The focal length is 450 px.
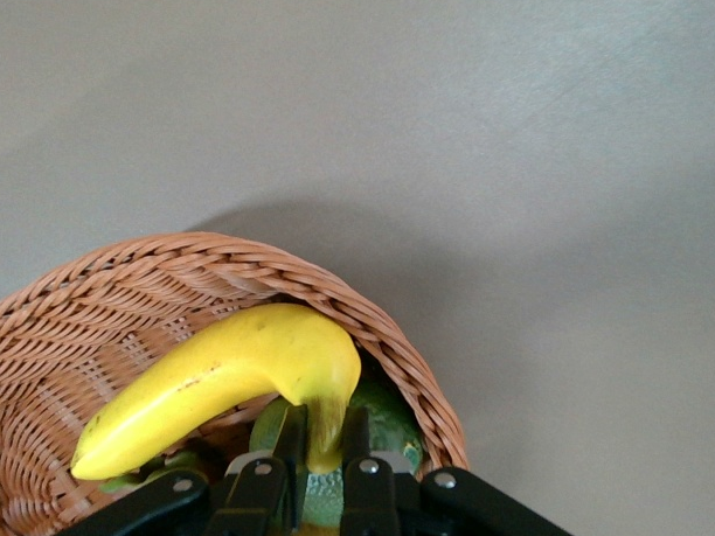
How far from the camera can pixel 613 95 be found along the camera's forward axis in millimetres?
216

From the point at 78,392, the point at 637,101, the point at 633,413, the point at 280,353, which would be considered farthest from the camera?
the point at 78,392

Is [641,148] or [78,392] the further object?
[78,392]

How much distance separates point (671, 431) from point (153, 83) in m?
0.337

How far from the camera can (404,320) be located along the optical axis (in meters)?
0.249

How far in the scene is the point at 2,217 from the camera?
275 mm

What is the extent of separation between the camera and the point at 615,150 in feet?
0.722

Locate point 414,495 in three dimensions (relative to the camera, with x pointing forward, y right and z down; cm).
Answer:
(11.2, 1.4, 5.7)

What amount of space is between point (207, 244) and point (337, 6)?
0.462 ft

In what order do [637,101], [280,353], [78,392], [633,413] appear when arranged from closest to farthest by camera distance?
[280,353] → [637,101] → [633,413] → [78,392]

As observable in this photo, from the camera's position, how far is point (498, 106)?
0.738 feet

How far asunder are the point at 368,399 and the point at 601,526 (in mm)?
171

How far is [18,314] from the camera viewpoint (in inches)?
8.10

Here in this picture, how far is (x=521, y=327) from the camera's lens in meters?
0.240

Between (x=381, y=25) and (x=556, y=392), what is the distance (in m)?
0.213

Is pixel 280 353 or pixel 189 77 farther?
pixel 189 77

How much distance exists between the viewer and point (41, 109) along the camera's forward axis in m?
0.261

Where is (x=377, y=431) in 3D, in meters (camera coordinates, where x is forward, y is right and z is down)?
(0.179, 0.008, 0.065)

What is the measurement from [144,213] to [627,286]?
26.7cm

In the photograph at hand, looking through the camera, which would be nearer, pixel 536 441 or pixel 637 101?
pixel 637 101

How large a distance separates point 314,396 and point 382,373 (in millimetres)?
41

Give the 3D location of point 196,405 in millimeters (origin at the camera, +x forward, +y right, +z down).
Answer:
(195, -70, 60)

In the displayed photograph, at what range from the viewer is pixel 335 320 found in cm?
18.2
